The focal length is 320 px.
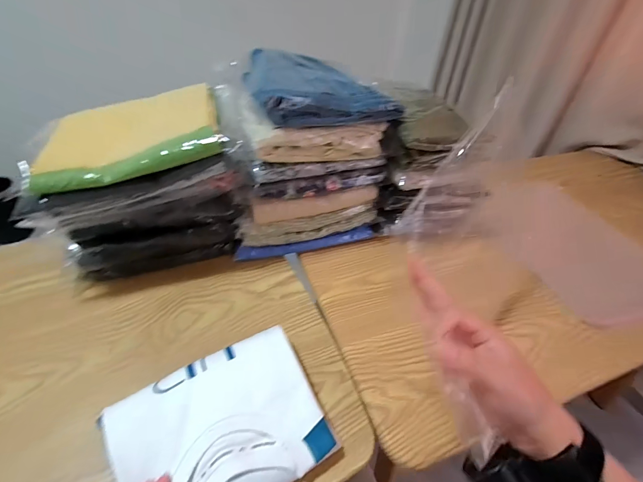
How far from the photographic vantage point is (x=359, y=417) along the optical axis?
39.7 centimetres

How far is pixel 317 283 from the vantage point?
1.859ft

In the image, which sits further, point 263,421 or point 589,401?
point 589,401

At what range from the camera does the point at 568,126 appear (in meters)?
1.205

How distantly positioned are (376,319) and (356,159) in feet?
0.861

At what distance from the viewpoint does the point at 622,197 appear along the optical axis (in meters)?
0.871

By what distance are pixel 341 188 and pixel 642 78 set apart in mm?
1116

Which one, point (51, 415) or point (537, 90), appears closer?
point (51, 415)

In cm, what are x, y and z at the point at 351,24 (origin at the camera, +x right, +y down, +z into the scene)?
(16.1, -117.4, 171.1)

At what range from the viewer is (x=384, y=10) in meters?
1.583

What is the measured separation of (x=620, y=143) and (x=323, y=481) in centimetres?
140.1

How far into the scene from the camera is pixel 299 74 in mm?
472

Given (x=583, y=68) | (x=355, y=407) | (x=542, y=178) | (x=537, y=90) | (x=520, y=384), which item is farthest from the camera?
(x=537, y=90)

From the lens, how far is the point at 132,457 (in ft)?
1.050

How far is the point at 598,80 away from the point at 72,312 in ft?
5.216

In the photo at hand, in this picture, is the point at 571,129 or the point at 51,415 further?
the point at 571,129

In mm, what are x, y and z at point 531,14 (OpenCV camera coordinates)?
(742, -801, 1114)

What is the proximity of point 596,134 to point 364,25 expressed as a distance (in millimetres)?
1212

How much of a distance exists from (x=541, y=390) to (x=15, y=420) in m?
0.540

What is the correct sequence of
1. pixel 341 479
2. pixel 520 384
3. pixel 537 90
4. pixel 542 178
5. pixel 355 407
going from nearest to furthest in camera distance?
pixel 520 384
pixel 341 479
pixel 355 407
pixel 542 178
pixel 537 90

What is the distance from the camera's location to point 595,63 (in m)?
1.060

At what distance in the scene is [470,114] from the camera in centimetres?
145.9

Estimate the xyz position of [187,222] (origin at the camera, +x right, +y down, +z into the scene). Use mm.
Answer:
(-215, -30, 506)
